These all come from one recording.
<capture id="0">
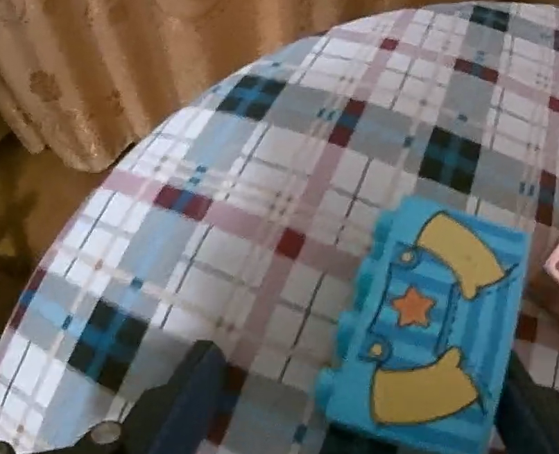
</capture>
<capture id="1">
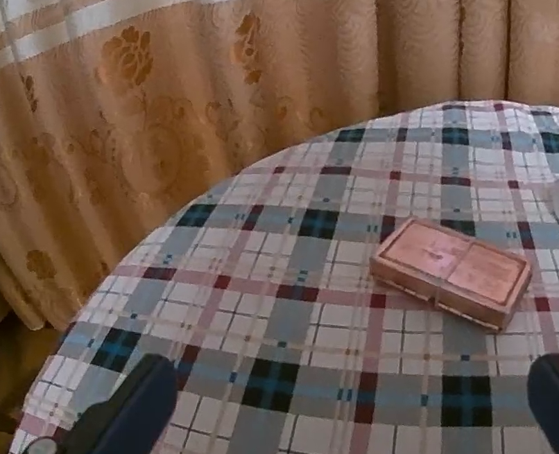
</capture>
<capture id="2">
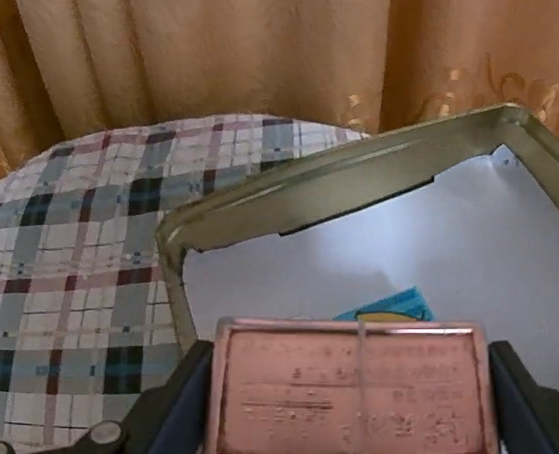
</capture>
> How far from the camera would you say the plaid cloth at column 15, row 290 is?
220 millimetres
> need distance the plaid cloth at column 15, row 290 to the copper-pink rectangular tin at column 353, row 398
218 millimetres
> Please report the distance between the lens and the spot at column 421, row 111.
357 millimetres
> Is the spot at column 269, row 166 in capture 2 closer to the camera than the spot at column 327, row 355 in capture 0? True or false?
false
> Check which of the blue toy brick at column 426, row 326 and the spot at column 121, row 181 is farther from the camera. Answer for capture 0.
the spot at column 121, row 181
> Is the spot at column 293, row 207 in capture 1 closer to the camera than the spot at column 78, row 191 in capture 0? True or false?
true
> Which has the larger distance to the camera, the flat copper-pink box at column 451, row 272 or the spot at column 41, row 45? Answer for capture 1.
the spot at column 41, row 45
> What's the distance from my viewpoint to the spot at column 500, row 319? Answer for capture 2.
169 millimetres
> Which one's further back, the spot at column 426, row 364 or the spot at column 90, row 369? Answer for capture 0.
the spot at column 90, row 369
